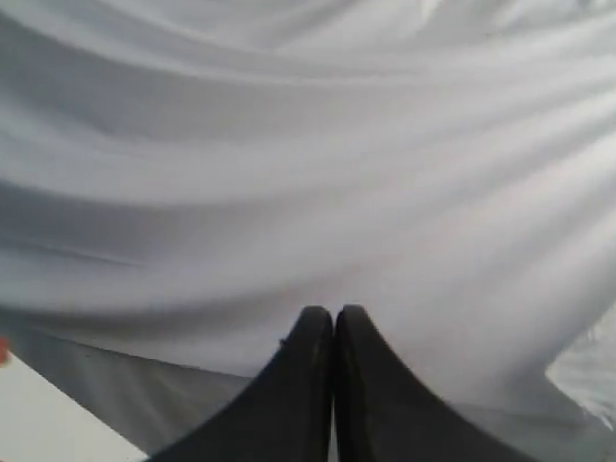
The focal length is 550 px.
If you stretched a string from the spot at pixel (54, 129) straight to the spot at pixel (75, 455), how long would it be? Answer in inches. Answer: Measured point to point, the spot at pixel (54, 129) and the spot at pixel (75, 455) are 29.4 in apart.
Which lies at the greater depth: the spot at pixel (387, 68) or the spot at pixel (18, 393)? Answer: Between the spot at pixel (387, 68) and the spot at pixel (18, 393), the more distant from the lens is the spot at pixel (387, 68).
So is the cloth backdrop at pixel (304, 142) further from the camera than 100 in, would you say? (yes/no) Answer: No.
